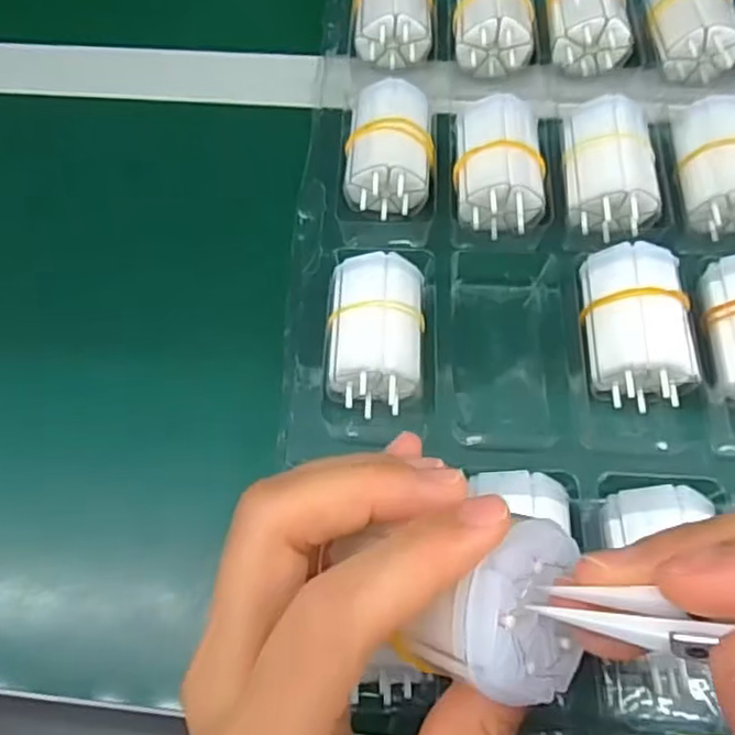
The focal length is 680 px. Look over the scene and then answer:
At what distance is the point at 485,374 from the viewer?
298 mm

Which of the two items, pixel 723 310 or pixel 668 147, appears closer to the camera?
pixel 723 310

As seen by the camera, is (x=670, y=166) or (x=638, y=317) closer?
(x=638, y=317)

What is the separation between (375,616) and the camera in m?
0.130

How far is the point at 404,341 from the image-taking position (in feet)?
0.894

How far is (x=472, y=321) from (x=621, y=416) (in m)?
0.074

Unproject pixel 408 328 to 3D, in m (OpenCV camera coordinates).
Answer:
(0.016, -0.016, 0.276)

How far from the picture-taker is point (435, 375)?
0.975 feet

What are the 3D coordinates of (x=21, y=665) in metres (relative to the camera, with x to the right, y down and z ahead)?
(-0.126, 0.108, 0.245)

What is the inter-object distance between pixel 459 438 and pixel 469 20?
21.8 cm

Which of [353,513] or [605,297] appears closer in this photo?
[353,513]

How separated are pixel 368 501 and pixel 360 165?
197 millimetres

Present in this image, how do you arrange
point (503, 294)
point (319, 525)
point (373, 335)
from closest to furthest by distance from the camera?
point (319, 525) → point (373, 335) → point (503, 294)

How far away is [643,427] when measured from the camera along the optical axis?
0.283 meters

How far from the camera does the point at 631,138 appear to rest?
12.32 inches

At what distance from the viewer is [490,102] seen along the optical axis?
325 millimetres

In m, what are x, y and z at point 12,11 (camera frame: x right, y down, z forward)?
(-0.622, -0.624, 1.154)

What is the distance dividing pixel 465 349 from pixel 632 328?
68 millimetres

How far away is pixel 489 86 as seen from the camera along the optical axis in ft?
1.197

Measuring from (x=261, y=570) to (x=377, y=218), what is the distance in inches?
8.38

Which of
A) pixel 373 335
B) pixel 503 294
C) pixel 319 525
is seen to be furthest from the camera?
pixel 503 294

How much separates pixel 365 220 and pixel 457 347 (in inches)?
3.02

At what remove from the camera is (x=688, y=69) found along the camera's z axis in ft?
1.149
